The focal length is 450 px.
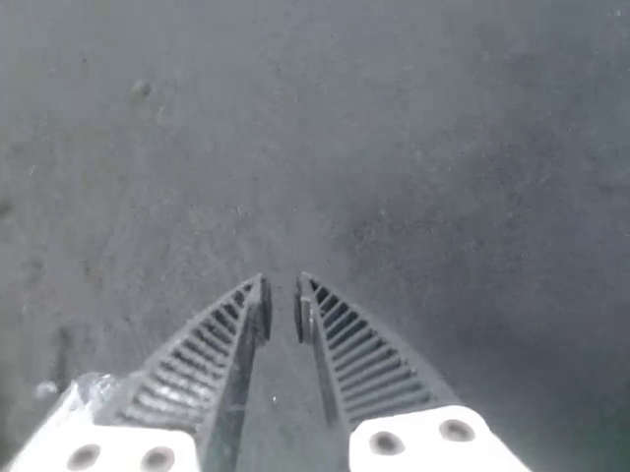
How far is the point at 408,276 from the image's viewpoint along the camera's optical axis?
0.563ft

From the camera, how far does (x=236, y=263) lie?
186mm

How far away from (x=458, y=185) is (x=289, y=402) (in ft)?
0.348

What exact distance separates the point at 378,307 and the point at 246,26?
144mm

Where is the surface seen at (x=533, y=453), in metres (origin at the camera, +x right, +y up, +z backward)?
(0.076, -0.076, -0.151)

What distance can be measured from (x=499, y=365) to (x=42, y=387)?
0.600ft

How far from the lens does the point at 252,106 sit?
0.660 ft

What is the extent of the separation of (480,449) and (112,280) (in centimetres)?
16.6

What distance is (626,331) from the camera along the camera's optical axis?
0.153 metres

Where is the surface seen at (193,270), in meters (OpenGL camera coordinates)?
(-0.049, -0.017, -0.189)

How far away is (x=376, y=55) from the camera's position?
19.5cm

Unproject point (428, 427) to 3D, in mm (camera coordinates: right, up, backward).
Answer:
(21, -34, -78)

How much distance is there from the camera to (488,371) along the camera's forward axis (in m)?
0.159

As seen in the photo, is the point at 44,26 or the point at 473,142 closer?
the point at 473,142

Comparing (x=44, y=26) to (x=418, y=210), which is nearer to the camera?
(x=418, y=210)

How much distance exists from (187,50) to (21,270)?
0.419ft

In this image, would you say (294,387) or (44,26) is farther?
(44,26)

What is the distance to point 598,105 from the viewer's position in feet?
0.564

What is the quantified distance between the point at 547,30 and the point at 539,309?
113 mm

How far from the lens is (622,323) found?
15.4cm

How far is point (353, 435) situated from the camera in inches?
3.02
